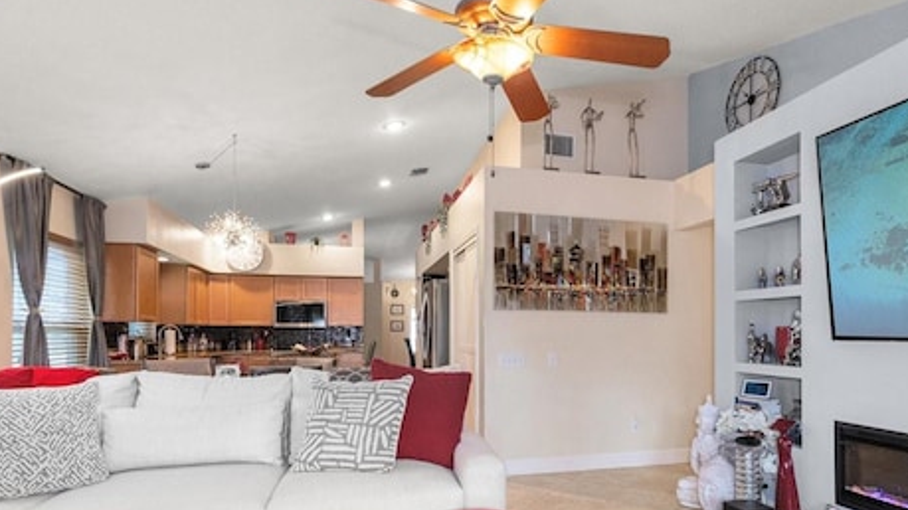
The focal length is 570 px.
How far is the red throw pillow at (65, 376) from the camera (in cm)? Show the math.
Edge pixels: (32, 375), (98, 374)
Physical size ≈ 32.8 cm
Size in pixels = √((98 − 32)² + (375 − 374)²) = 66 px
Depth = focal length × physical size ÷ size in pixels = 570 × 32.8 ÷ 66 = 283.3 cm
